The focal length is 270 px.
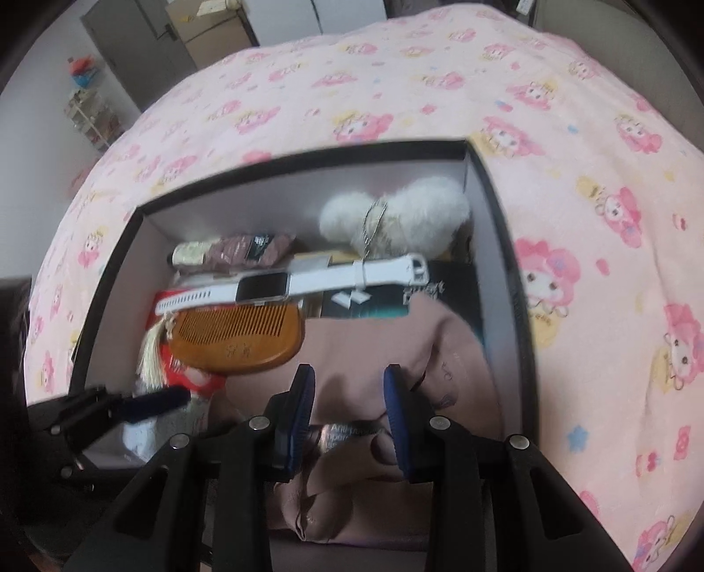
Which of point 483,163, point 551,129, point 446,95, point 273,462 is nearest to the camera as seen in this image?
point 273,462

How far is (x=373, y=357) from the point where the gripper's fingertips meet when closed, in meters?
0.022

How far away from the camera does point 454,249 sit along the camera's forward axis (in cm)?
17.8

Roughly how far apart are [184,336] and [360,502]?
17.4 centimetres

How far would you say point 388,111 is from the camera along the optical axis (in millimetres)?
307

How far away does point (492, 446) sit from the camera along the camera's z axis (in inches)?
2.76

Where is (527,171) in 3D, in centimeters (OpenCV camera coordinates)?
(19.1, -13.9, 21.9)

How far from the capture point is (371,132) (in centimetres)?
29.5

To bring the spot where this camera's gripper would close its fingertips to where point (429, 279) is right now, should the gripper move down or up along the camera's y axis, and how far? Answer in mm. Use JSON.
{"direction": "up", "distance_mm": 51}

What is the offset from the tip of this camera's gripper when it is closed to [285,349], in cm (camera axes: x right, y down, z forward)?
(-3.9, -0.8, 3.2)

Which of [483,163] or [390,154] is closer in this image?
[483,163]

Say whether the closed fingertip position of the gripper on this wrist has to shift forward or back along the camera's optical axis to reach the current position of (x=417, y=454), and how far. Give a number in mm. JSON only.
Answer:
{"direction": "back", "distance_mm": 58}

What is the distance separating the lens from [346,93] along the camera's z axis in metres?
0.353

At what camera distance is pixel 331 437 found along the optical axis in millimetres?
135

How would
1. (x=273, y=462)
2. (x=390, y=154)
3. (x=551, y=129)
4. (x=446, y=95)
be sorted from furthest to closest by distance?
(x=446, y=95)
(x=551, y=129)
(x=390, y=154)
(x=273, y=462)

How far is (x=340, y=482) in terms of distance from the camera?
0.386 ft

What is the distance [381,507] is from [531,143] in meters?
0.382

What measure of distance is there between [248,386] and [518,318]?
0.511ft

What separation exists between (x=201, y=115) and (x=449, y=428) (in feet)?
2.385

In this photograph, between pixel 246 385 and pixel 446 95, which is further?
pixel 446 95

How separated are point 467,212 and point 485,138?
7.27 inches

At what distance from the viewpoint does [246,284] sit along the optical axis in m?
0.193

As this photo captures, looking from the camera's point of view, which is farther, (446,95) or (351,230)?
(446,95)

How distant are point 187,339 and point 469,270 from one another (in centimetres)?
21.4

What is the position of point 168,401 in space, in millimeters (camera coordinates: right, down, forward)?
(-119, 66, 143)

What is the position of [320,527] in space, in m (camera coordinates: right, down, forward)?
(-0.015, 0.119, 0.106)

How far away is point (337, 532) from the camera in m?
0.106
